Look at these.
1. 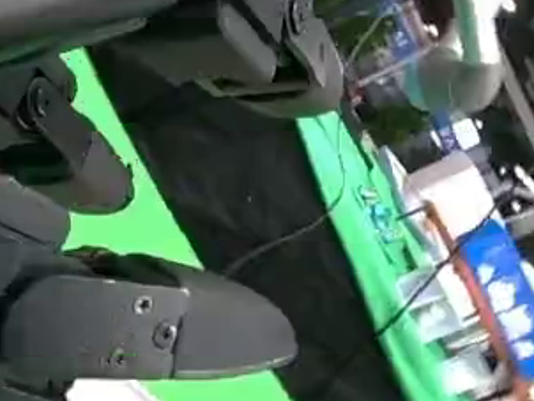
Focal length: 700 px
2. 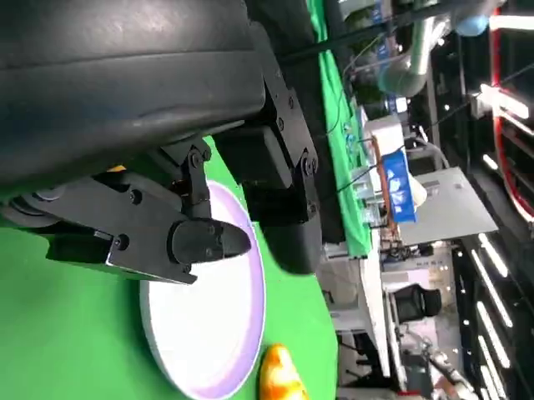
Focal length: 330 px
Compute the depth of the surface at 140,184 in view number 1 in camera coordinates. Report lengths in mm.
517 mm

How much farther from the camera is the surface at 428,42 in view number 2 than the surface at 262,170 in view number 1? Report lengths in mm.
402 mm

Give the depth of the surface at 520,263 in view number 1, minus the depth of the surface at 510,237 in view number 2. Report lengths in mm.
-3961 mm

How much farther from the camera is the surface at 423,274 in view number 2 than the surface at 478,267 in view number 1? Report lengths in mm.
4417 mm

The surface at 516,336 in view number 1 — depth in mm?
1030 mm

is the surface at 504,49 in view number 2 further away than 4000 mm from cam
Yes

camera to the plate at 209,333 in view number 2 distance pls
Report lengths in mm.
312 mm

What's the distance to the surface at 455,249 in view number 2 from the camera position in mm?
5204 mm

